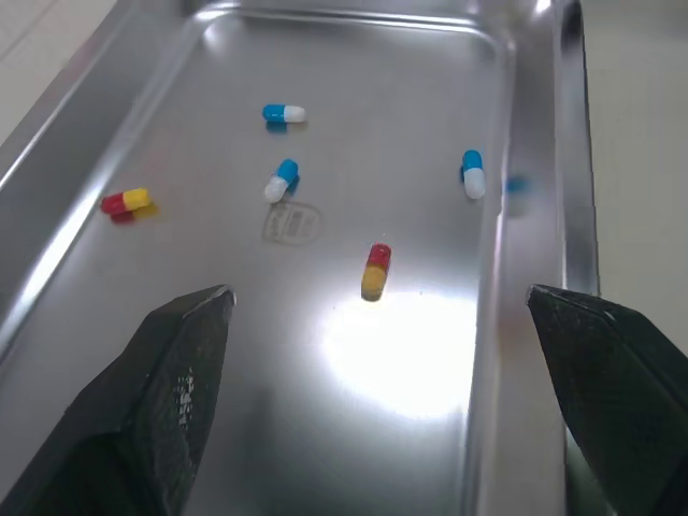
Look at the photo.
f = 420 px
The spot at pixel <618, 491> has a depth from the camera of 6.9 centimetres.
The distance between the camera and the spot at pixel <186, 273> comes out to 15.8 centimetres.
The camera sees the spot at pixel <123, 212> at a depth of 16.8 centimetres.
The segment joining the spot at pixel <248, 175> and the spot at pixel <291, 228> has a length of 3.4 centimetres.
In this image, the depth of the spot at pixel <291, 228> is roughly 16.4 centimetres.
Taking depth into account, the spot at pixel <307, 266> and the spot at pixel <186, 273> are 4.6 centimetres apart.
The camera sees the spot at pixel <116, 383> at a depth of 6.0 centimetres.
